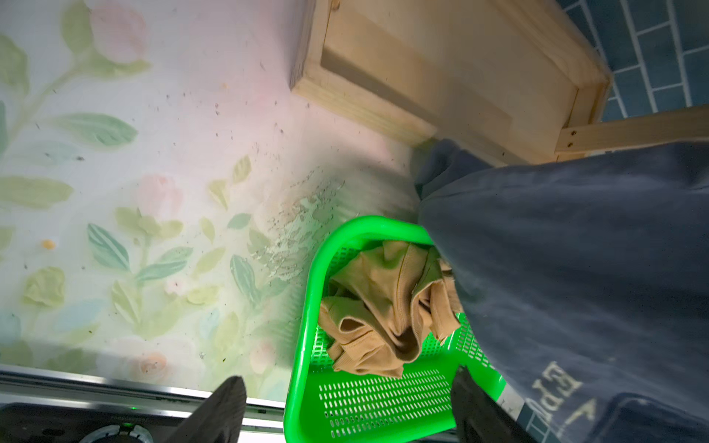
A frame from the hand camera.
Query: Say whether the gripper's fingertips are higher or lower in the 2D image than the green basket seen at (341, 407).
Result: Higher.
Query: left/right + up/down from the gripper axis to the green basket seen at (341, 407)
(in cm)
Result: Left 0.7 cm, then down 24.1 cm.
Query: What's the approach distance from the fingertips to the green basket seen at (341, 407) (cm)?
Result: 13.3 cm.
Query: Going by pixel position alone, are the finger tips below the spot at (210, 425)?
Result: No.
